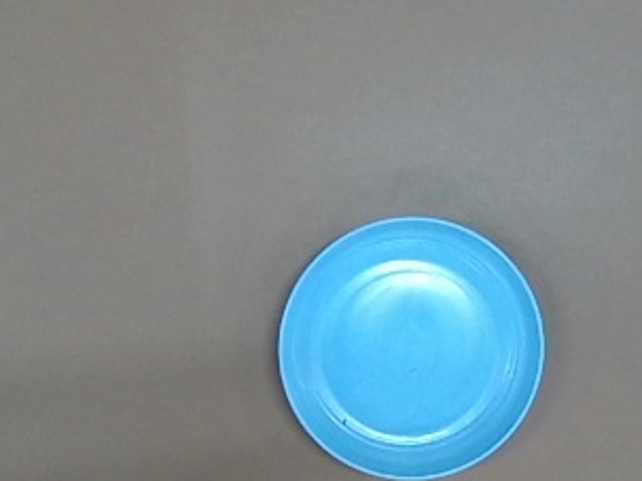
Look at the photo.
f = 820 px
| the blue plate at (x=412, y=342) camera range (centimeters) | 62.9 |
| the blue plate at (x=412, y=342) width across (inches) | 7.7 |
